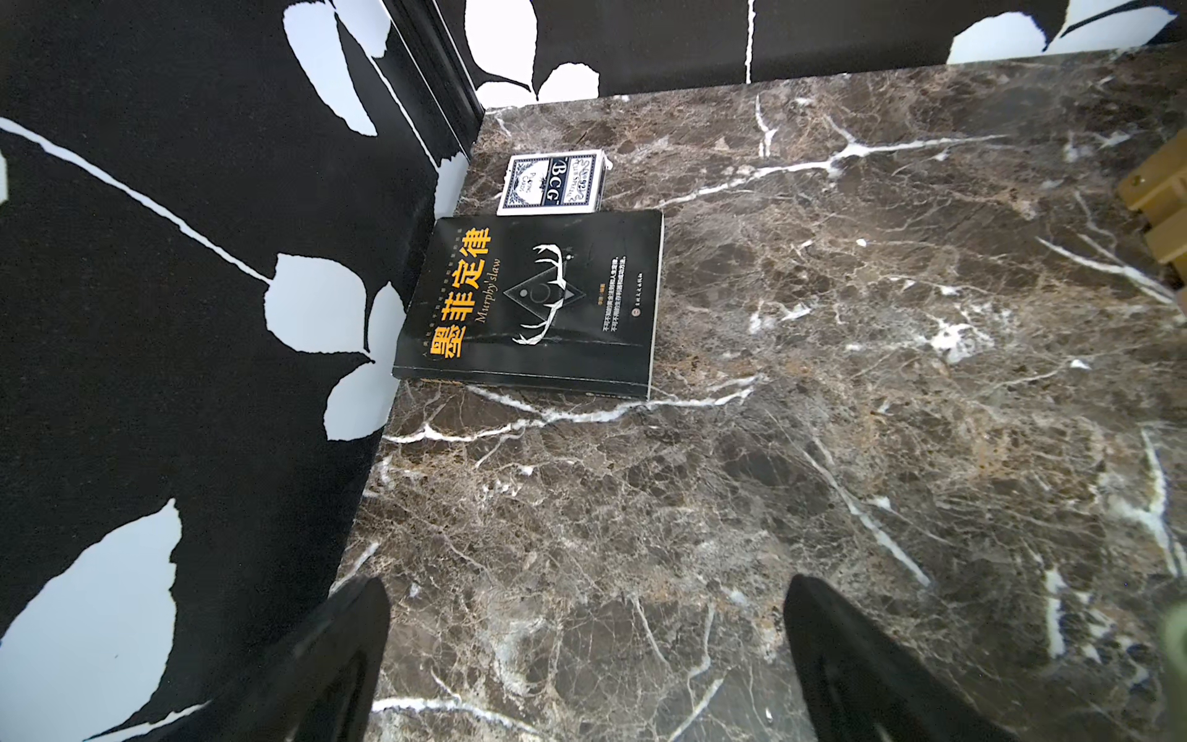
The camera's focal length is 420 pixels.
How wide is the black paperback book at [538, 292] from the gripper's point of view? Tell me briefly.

The real-world width of the black paperback book at [538, 292] is close to 14.4 cm.

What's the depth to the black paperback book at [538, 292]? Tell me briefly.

Looking through the camera, the black paperback book at [538, 292] is about 33.4 cm away.

